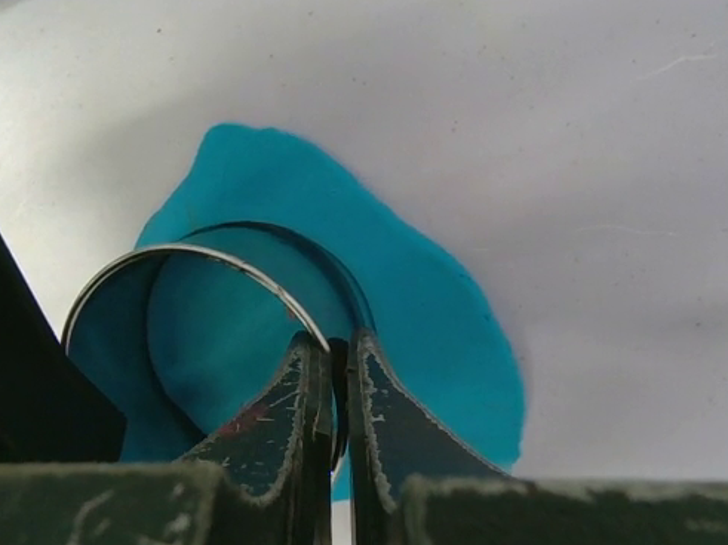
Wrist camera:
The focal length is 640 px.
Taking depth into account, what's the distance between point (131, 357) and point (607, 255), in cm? 12.4cm.
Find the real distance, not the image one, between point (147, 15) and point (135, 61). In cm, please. 1.2cm.
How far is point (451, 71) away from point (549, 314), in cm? 6.1cm.
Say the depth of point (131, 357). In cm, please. 17.3cm.
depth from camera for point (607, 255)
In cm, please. 14.6cm.
